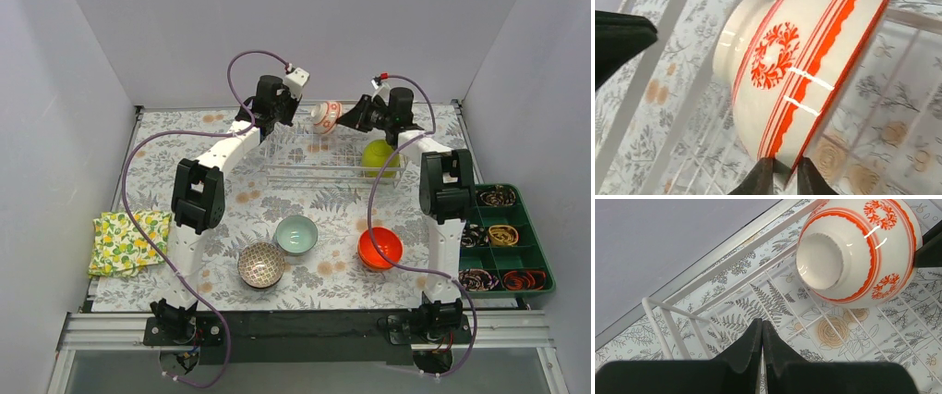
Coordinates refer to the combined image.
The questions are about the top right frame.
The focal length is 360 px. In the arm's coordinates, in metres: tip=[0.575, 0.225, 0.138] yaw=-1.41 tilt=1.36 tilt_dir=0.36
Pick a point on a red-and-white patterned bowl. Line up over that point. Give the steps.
Red-and-white patterned bowl: pixel (802, 70)
Going straight down, the gripper lands at: (785, 165)
Offset right in the picture ≈ 0.021 m
Offset up in the picture ≈ 0.032 m
Picture right, in the arm's axes = (cos(yaw), sin(yaw)) = (cos(-1.41), sin(-1.41)) = (0.160, -0.987)
Picture up, in the arm's axes = (-sin(yaw), cos(yaw)) = (0.987, 0.160)
Move = offset right × picture right + offset up × picture up = 0.021 × (0.160, -0.987) + 0.032 × (0.987, 0.160) = (0.035, -0.016) m
Target = tip + move = (0.575, 0.225) + (0.035, -0.016) = (0.610, 0.209) m
Length of the move = √(0.035² + (-0.016)²) = 0.038 m
Lined up already (within 0.02 m)? 0.038 ≥ 0.02, so no
